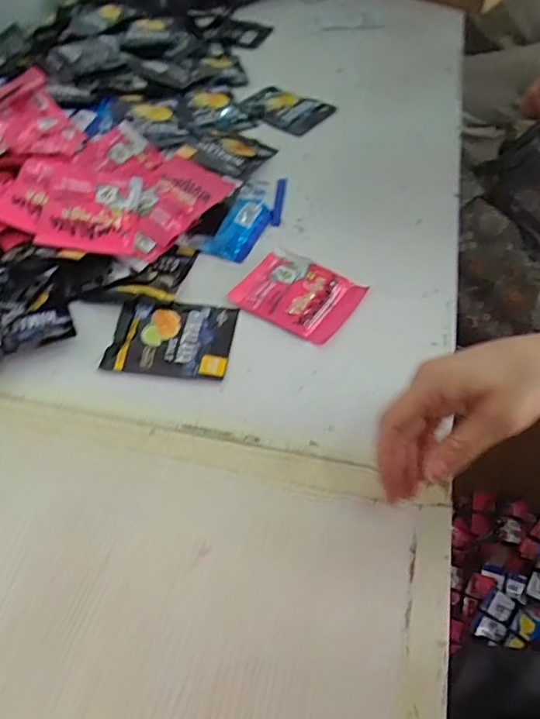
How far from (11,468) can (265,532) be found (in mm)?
192

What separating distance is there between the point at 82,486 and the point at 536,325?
644mm

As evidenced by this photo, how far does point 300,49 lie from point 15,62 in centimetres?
46.3

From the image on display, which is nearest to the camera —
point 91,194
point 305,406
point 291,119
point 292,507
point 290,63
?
point 292,507

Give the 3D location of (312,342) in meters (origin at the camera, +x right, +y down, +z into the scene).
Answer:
(0.037, -0.015, 0.499)

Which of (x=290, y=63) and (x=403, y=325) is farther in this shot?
(x=290, y=63)

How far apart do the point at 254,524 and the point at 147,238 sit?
1.013ft

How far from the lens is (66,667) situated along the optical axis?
13.42 inches

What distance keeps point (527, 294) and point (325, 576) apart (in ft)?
1.798

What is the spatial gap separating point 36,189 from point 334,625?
478 mm

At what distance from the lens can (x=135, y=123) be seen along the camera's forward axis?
706mm

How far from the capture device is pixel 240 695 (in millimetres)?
331

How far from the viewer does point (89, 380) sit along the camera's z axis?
47.6 centimetres

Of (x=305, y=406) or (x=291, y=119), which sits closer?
(x=305, y=406)

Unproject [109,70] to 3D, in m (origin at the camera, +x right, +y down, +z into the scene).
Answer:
(-0.221, -0.400, 0.782)

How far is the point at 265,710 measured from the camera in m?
0.327

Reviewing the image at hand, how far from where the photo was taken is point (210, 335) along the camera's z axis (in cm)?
50.4

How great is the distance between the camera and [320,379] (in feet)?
1.548

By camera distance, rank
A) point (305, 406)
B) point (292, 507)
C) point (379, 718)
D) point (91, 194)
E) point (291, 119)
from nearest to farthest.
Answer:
point (379, 718)
point (292, 507)
point (305, 406)
point (91, 194)
point (291, 119)

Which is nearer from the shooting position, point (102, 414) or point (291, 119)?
point (102, 414)

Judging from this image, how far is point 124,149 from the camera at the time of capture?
0.622m

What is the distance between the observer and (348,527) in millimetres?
396

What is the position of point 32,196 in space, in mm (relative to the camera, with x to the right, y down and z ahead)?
(-231, -159, 553)
